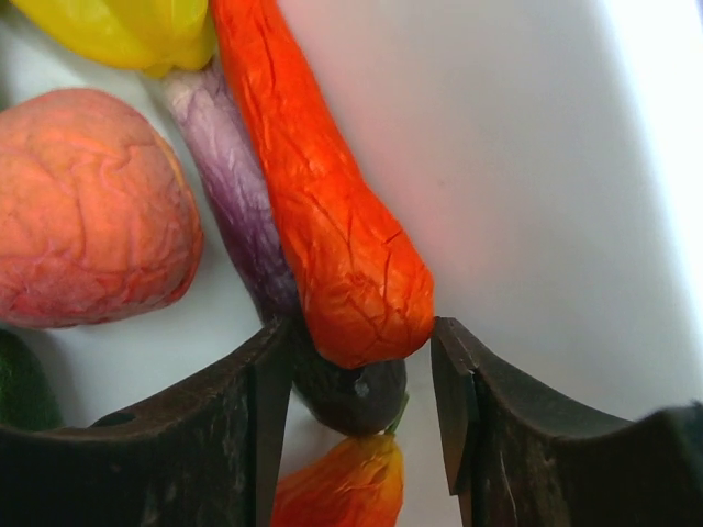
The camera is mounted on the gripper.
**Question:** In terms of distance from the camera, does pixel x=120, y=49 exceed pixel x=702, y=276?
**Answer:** Yes.

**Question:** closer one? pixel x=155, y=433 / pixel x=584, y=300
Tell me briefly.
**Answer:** It's pixel x=155, y=433.

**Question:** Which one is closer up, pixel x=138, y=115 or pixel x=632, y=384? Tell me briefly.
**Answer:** Pixel x=632, y=384 is nearer.

